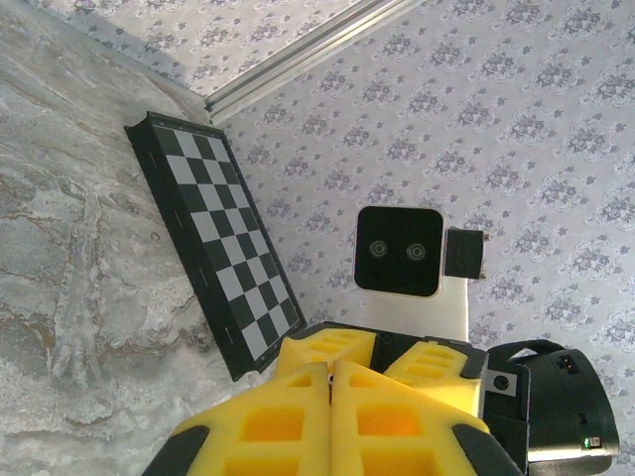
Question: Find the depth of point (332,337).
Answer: 14.8 centimeters

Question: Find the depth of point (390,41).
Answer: 68.6 centimeters

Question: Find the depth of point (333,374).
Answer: 8.3 centimeters

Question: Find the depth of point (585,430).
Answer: 19.8 centimeters

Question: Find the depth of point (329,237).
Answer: 73.6 centimeters

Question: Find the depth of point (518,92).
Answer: 61.6 centimeters

